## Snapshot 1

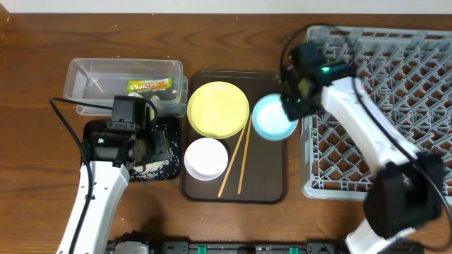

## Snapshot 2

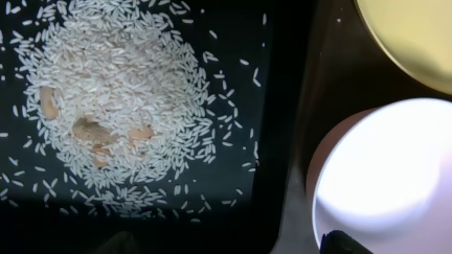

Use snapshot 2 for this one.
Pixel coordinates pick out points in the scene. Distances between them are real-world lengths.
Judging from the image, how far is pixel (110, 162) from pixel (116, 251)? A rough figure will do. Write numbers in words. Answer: Five inches
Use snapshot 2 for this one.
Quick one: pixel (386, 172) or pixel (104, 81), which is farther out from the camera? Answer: Pixel (386, 172)
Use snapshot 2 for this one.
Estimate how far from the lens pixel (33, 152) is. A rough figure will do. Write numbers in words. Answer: Eight inches
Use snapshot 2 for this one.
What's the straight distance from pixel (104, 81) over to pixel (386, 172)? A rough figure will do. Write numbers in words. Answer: Eight inches
